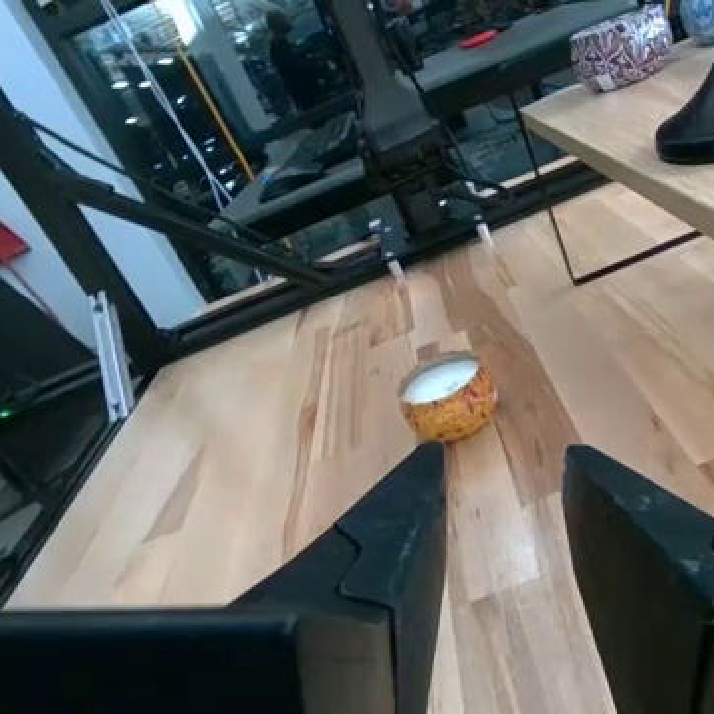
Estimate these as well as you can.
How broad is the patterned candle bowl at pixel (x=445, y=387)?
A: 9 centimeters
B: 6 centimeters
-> B
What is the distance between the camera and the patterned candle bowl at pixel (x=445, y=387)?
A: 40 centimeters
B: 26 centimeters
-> A
